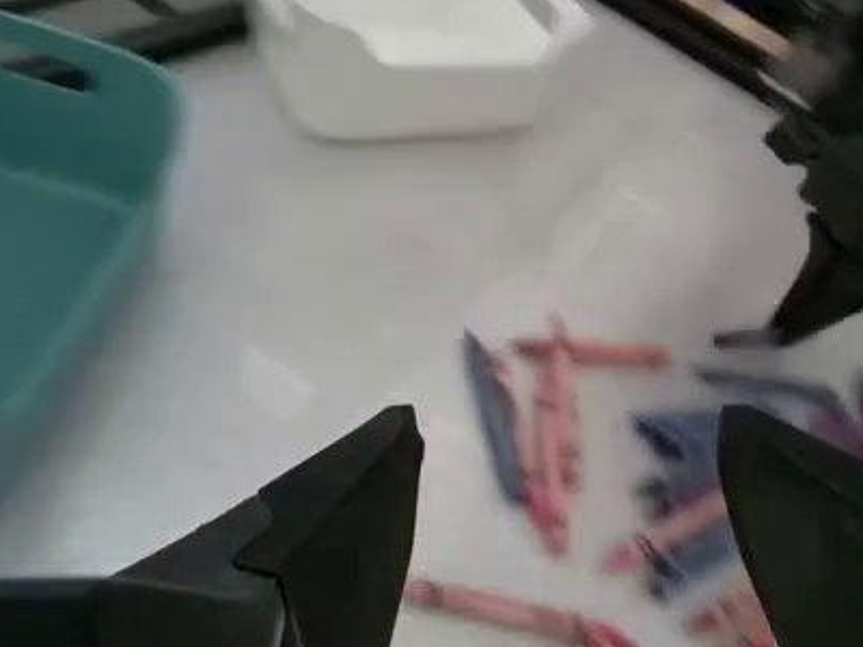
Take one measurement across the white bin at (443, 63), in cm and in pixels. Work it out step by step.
Real size: about 22.9 cm
Edges: (255, 32), (585, 32)
Size in pixels = 585 - 255 = 330 px
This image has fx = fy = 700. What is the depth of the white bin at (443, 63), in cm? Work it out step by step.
Depth = focal length * real size / size in pixels = 700 * 22.9 / 330 = 48.6 cm
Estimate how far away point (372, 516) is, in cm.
8.1
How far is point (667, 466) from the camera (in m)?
0.37
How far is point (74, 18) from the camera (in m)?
0.45
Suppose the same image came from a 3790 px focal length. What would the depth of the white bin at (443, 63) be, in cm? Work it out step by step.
Depth = focal length * real size / size in pixels = 3790 * 22.9 / 330 = 263.0 cm
